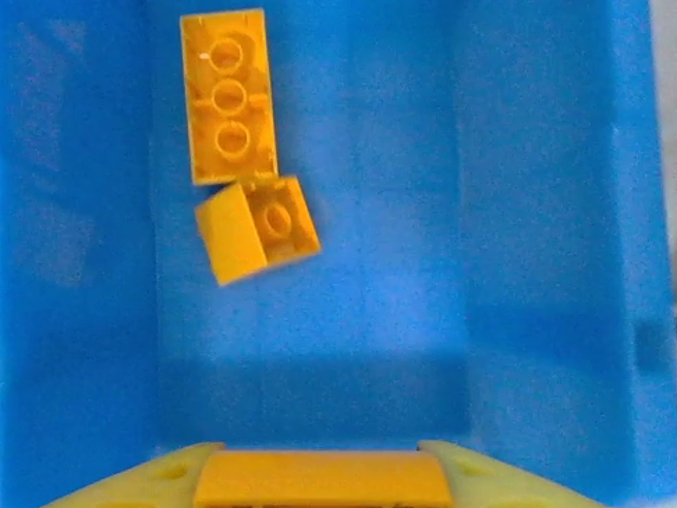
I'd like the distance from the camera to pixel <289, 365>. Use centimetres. 22
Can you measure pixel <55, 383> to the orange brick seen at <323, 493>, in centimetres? 9
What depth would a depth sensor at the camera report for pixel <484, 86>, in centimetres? 20
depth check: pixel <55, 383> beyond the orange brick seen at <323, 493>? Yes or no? yes
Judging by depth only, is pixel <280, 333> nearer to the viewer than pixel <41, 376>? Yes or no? no
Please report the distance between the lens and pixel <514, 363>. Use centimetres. 18
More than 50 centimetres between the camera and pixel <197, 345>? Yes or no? no
